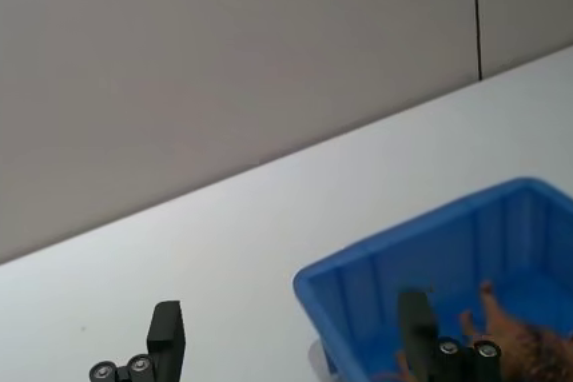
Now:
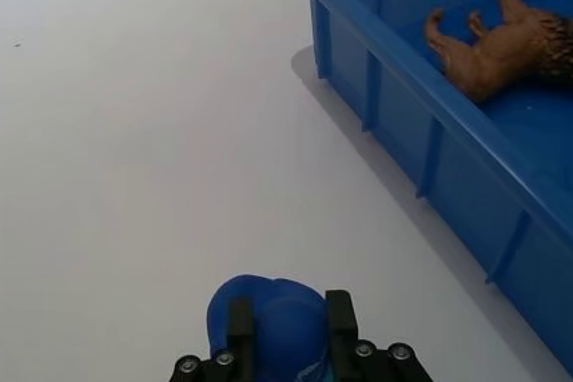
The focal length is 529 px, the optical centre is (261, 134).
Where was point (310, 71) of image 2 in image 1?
[322, 364]
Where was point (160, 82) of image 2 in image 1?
[195, 373]
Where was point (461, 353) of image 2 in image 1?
out of view
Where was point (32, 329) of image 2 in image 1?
out of view
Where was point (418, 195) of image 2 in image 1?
out of view
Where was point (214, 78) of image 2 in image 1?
[240, 370]
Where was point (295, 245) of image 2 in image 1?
out of view
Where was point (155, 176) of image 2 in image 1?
out of view
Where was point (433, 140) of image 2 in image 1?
out of view
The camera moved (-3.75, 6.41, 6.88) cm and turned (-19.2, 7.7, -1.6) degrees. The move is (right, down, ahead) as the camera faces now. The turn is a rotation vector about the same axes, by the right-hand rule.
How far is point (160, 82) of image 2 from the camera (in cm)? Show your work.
In image 1: (195, 373)
Lens distortion: small
Corrected for the turn = (195, 373) rotated by (19.2, -7.7, 1.6) degrees = (126, 182)
Shift in y = 182 − 82 = 100 px
Pixels from centre = 182 − 134 = 48 px
Depth = (focal length × move down − pixels from centre × move ahead) ÷ shift = (529 × 6.41 − 48 × 6.88) ÷ 100 = (3390.89 − 330.24) ÷ 100 = 3060.65 ÷ 100 = 30.6 cm
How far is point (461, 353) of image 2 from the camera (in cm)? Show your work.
In image 1: out of view, so can't triangulate
Depth by eye ≈ 18.5 cm
